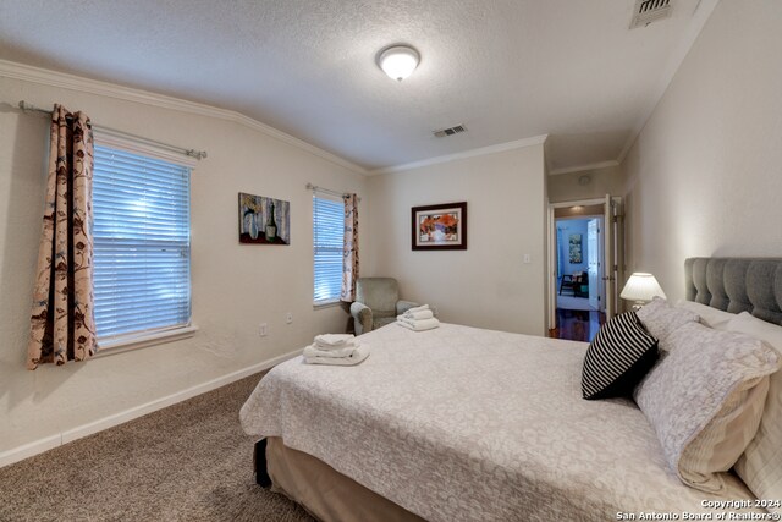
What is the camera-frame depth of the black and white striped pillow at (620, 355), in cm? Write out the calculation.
Opposite edges: (640, 319), (583, 399)
True size parallel to the image plane ≈ 38.3 cm
Apparent size = √((640 − 583)² + (399 − 319)²) = 98 px
Focal length ≈ 290 px
Depth = focal length × true size ÷ apparent size = 290 × 38.3 ÷ 98 = 113.3 cm
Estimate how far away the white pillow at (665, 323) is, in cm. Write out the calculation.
Opposite edges: (659, 346), (698, 315)
True size parallel to the image plane ≈ 22.0 cm
Apparent size = √((698 − 659)² + (346 − 315)²) = 50 px
Depth = focal length × true size ÷ apparent size = 290 × 22.0 ÷ 50 = 127.6 cm
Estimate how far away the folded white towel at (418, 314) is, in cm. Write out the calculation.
Opposite edges: (405, 316), (433, 313)
True size parallel to the image plane ≈ 22.6 cm
Apparent size = √((433 − 405)² + (316 − 313)²) = 28 px
Depth = focal length × true size ÷ apparent size = 290 × 22.6 ÷ 28 = 234.1 cm
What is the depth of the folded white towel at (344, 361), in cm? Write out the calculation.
Opposite edges: (302, 356), (368, 355)
True size parallel to the image plane ≈ 35.3 cm
Apparent size = √((368 − 302)² + (356 − 355)²) = 66 px
Depth = focal length × true size ÷ apparent size = 290 × 35.3 ÷ 66 = 155.1 cm
